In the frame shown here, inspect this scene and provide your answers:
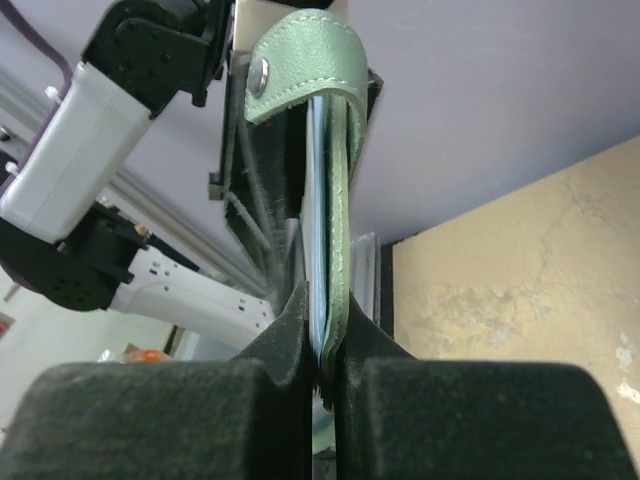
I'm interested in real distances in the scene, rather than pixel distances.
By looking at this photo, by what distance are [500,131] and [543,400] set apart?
0.619 metres

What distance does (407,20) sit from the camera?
485 mm

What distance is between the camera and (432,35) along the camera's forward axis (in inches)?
19.47

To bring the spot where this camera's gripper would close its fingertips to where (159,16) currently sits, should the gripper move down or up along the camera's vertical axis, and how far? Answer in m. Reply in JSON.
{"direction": "up", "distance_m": 0.156}

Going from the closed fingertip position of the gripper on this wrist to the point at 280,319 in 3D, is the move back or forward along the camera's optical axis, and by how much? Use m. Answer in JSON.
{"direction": "back", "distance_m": 0.047}

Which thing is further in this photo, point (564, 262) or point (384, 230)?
point (384, 230)

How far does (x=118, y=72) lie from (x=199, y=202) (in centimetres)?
49.6

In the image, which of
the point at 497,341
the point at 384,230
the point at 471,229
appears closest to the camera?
the point at 497,341

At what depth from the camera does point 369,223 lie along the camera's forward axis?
29.09 inches

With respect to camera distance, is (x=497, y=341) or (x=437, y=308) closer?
(x=497, y=341)

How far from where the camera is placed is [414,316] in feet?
1.880

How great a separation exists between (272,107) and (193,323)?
400mm

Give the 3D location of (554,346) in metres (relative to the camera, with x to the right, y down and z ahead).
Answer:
(0.246, 0.109, 0.420)

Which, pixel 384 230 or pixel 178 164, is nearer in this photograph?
pixel 178 164

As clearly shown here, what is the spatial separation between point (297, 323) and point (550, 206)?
54.3cm

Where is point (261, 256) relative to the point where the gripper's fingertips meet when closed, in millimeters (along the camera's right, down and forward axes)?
(-35, -10, 68)

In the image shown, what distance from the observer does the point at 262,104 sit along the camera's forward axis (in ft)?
0.299

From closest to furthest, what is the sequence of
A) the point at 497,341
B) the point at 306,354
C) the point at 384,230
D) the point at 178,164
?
the point at 306,354, the point at 497,341, the point at 178,164, the point at 384,230

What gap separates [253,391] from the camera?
36mm

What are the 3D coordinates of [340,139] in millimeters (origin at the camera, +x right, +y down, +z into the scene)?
(3, -24, 90)

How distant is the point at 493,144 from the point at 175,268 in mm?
483

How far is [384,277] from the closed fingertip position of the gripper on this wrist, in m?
0.534

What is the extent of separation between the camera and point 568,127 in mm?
556

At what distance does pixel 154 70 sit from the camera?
0.827 feet

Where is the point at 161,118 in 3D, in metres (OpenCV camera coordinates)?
(-0.262, -0.201, 0.618)

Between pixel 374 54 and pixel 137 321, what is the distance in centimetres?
268.5

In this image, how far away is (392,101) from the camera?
1.847 feet
